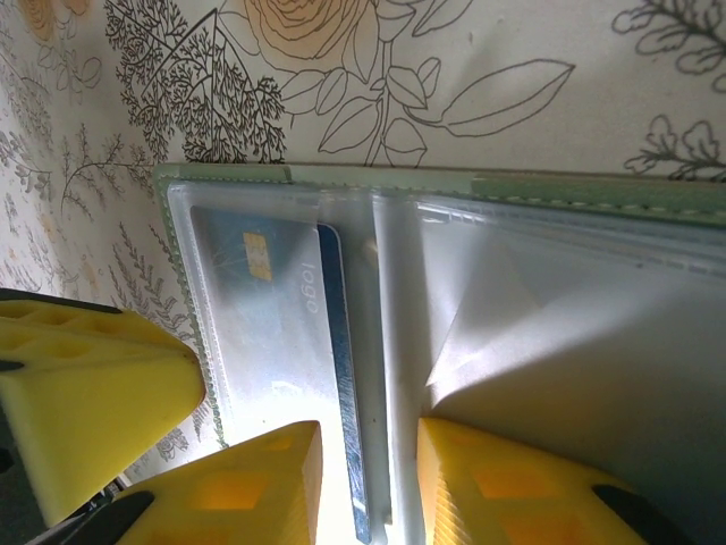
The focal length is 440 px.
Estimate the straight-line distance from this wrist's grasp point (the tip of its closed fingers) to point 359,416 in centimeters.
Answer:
1.1

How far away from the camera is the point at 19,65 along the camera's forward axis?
0.20 meters

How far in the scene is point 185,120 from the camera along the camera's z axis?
12.2 centimetres

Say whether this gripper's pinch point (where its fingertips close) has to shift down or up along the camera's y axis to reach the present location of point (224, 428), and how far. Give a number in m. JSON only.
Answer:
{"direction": "down", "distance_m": 0.019}

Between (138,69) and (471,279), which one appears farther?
(138,69)

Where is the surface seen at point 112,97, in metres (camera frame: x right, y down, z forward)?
(-0.085, -0.059, 0.147)

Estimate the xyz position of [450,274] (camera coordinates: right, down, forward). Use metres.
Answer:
(0.015, 0.000, 0.077)

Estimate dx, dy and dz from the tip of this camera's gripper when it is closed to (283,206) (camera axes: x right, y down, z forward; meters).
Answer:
(-0.019, -0.050, 0.004)

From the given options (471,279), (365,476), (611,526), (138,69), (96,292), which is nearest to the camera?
(611,526)

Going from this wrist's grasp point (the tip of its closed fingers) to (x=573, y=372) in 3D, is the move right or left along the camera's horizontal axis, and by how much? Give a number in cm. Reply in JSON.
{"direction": "right", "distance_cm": 3.1}

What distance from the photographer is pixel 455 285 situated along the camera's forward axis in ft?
0.25

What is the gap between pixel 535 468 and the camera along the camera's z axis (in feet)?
0.23

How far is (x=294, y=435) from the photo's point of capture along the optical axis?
8.2cm

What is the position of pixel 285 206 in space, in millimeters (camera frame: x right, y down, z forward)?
(-18, -14, 97)

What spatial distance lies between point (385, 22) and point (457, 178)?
2.9 centimetres

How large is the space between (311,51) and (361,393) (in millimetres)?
72

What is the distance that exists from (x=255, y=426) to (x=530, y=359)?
3.75 inches

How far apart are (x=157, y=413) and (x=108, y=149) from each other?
108 millimetres

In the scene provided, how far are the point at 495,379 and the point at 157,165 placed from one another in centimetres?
12.3

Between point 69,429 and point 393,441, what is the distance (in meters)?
0.07

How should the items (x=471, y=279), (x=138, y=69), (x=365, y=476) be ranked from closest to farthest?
(x=471, y=279), (x=365, y=476), (x=138, y=69)

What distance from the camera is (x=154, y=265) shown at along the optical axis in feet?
0.56

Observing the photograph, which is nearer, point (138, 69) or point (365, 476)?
point (365, 476)

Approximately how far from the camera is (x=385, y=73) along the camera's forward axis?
76 millimetres

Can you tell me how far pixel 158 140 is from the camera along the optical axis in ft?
0.45

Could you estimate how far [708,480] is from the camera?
62mm

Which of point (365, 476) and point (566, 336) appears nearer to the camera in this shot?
point (566, 336)
